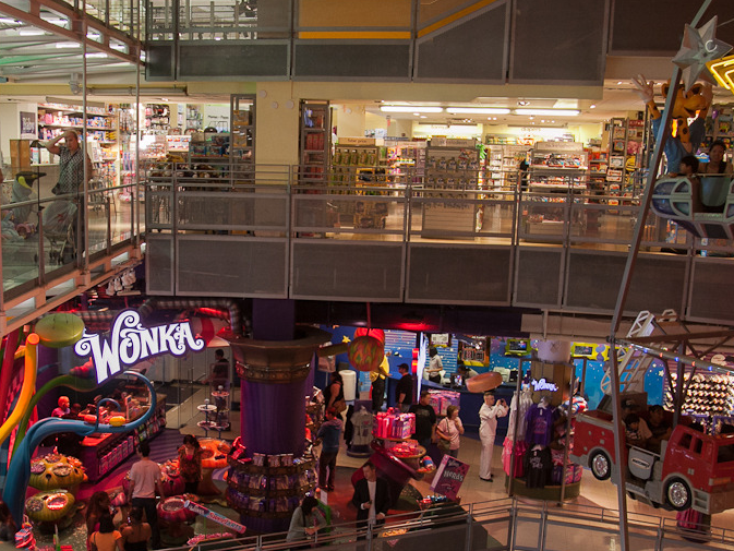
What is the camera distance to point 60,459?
1289cm

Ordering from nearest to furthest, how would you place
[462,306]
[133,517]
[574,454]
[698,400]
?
1. [574,454]
2. [133,517]
3. [462,306]
4. [698,400]

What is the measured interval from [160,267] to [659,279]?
612 centimetres

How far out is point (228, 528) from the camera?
12256 millimetres

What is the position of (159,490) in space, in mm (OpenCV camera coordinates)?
(-3056, 3170, 12838)

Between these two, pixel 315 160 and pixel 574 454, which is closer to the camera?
pixel 574 454

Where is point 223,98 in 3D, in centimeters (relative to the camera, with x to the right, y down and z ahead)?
(-251, -305, 1558)

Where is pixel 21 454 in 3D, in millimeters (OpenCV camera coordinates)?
(-4526, 2337, 11275)

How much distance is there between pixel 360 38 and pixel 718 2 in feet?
14.1

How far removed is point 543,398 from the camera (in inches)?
546

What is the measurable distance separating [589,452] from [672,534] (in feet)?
8.60

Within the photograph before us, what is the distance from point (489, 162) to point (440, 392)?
16.3 feet

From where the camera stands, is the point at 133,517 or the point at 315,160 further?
the point at 315,160

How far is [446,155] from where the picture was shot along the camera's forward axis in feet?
49.4

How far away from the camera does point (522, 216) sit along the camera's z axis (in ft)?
36.6

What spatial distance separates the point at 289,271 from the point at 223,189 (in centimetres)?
149

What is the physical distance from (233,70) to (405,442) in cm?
656

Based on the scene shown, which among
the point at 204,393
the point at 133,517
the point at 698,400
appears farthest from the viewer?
the point at 204,393

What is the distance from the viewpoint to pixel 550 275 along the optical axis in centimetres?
1115

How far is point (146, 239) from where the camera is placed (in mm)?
11418

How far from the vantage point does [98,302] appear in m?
13.9

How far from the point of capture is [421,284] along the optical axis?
11.4m

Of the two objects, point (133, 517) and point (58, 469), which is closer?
point (133, 517)
